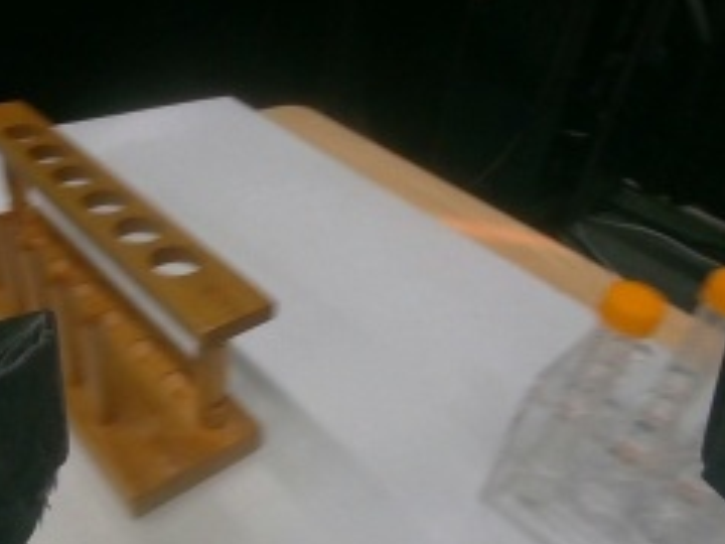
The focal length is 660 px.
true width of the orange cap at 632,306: 2.1 centimeters
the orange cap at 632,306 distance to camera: 22.6 centimeters
